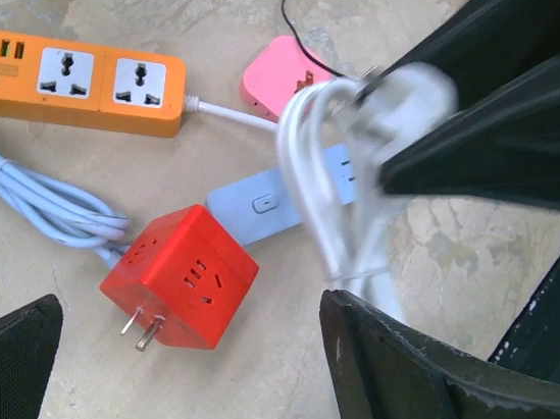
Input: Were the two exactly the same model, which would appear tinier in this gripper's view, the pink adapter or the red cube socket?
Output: The pink adapter.
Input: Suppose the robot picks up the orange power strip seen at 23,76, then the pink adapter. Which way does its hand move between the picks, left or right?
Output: Right.
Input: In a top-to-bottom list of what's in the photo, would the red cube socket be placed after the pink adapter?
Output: Yes.
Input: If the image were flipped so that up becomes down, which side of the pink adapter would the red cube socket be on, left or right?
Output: Left.
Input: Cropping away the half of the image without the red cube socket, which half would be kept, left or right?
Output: Left.
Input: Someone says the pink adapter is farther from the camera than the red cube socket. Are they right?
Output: Yes.
